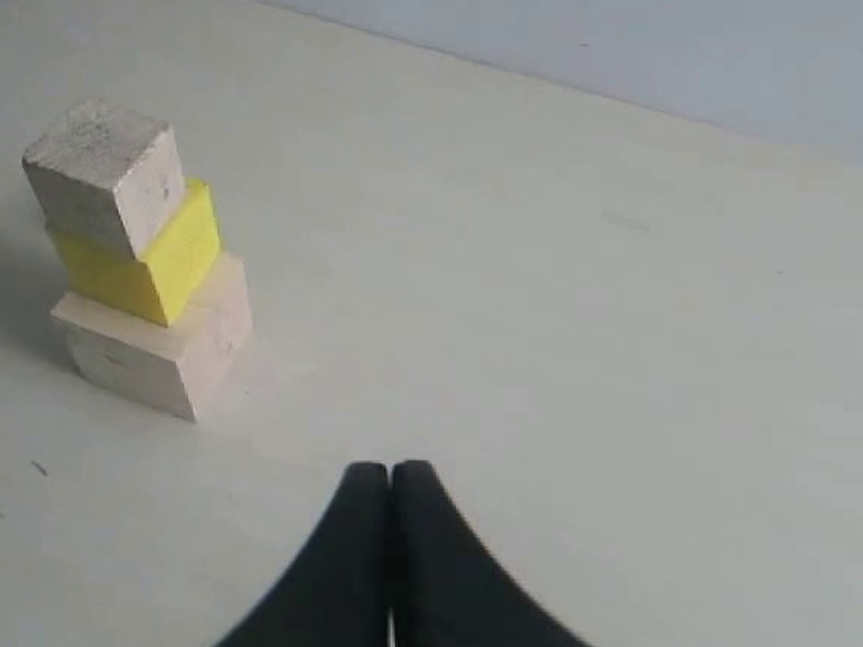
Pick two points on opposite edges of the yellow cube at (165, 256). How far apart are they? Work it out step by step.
Real size ≈ 8.6 cm
Opposite edges: (73, 290), (219, 237)
Size in the image = √((219 − 73)² + (290 − 237)²) = 155 px
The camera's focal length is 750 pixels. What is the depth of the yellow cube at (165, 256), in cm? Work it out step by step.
Depth = focal length × real size / size in the image = 750 × 8.6 / 155 = 41.6 cm
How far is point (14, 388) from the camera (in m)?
0.492
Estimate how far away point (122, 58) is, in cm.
69.0
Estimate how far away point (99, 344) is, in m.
0.435
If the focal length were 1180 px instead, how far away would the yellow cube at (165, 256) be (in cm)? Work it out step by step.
Depth = focal length × real size / size in the image = 1180 × 8.6 / 155 = 65.5 cm
